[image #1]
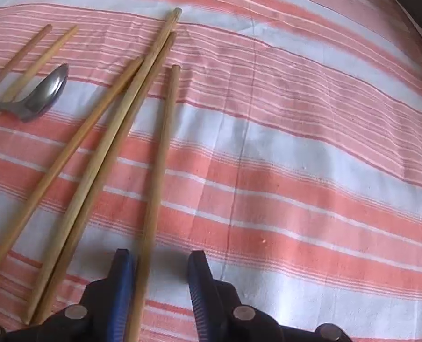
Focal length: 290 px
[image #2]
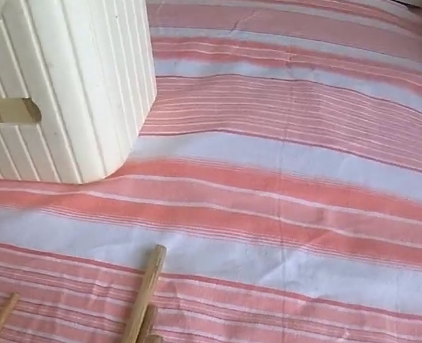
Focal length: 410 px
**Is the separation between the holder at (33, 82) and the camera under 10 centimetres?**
no

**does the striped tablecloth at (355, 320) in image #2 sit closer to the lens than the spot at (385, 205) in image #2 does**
yes

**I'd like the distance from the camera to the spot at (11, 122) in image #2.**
21.4 centimetres

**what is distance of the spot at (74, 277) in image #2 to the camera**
19.2 centimetres

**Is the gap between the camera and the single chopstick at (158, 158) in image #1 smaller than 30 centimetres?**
yes

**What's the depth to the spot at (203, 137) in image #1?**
15.6 centimetres

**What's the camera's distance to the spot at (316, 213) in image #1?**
14.6 centimetres

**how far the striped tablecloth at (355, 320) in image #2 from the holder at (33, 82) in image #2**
19.8 centimetres

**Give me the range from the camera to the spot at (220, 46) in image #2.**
37.8 centimetres

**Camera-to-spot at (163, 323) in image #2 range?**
17.5 centimetres

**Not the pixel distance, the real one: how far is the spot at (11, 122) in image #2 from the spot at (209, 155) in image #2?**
12.1 centimetres

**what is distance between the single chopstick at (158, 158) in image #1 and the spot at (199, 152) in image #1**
2.2 centimetres

